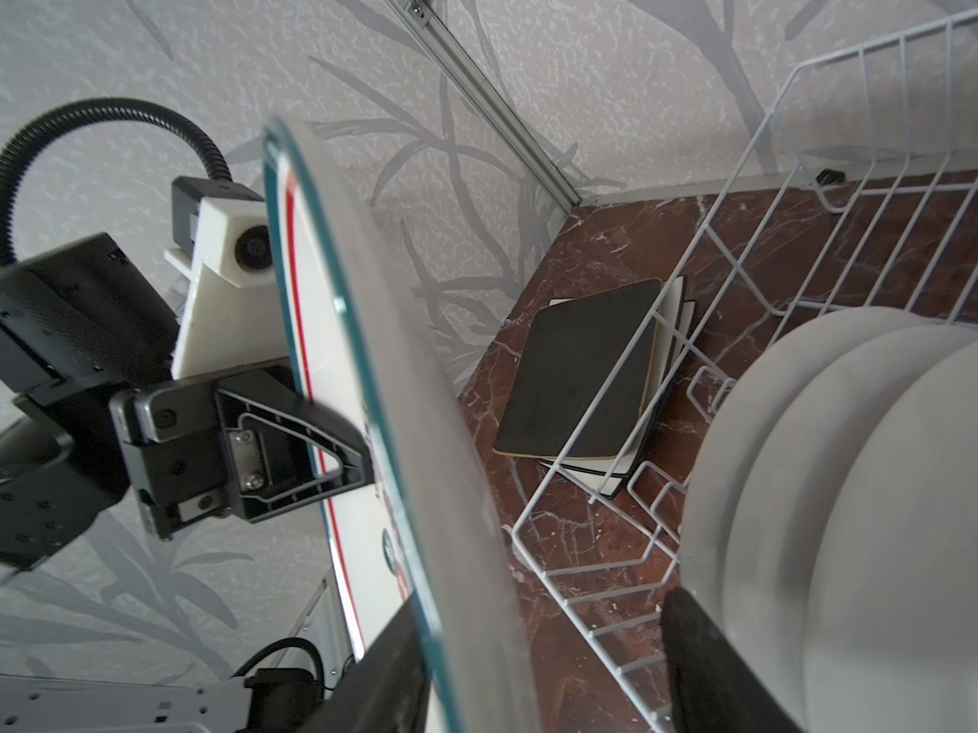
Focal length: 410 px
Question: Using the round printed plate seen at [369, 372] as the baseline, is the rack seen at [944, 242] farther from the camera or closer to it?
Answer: Farther.

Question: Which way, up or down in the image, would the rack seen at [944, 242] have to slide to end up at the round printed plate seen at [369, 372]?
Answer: Down.

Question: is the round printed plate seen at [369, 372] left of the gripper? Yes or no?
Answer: Yes.

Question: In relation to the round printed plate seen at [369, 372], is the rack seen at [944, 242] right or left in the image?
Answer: Right.

